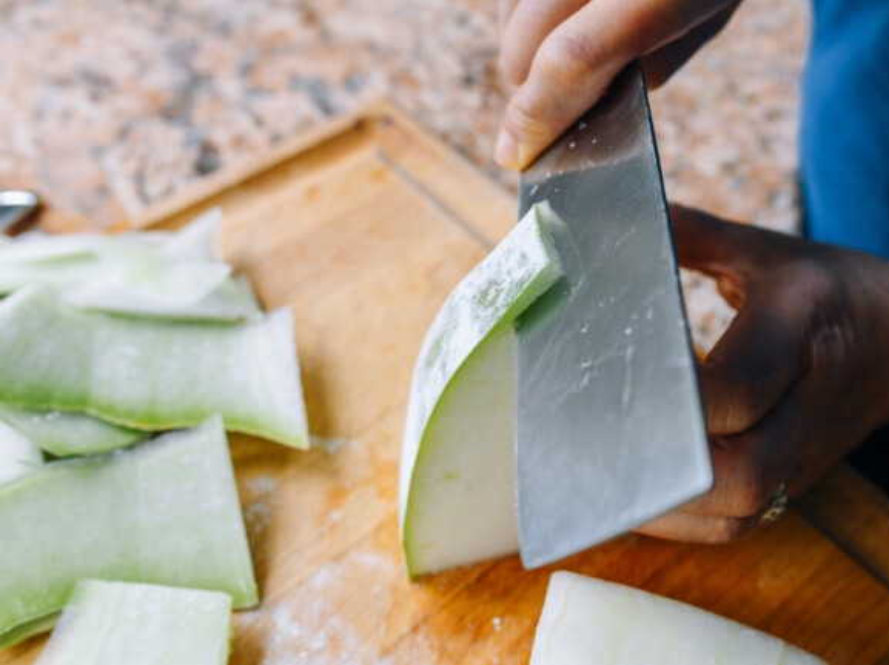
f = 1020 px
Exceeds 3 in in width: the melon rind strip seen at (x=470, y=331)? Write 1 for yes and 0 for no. 0
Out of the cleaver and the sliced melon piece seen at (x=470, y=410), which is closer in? the cleaver
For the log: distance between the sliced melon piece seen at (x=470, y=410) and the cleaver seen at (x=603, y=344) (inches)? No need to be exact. 3 in
